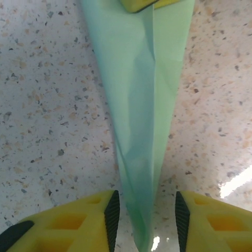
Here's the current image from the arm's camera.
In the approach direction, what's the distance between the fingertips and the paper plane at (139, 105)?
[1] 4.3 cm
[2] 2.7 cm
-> 2
